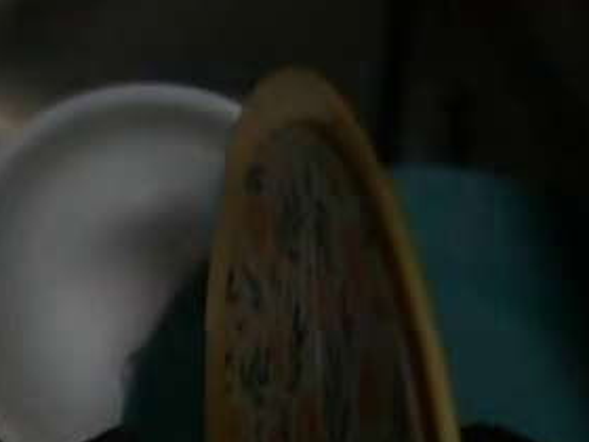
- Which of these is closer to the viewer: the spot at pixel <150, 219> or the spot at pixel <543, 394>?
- the spot at pixel <543, 394>
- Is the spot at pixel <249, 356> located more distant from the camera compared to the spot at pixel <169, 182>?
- no
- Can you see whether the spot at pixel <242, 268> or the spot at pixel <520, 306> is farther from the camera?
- the spot at pixel <520, 306>
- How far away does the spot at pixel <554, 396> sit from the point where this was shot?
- 23.6 centimeters
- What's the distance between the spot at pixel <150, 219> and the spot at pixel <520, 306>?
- 13.6 centimeters
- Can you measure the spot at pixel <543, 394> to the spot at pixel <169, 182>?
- 14.7 centimeters
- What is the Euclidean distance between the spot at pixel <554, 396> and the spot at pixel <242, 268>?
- 9.7 centimeters
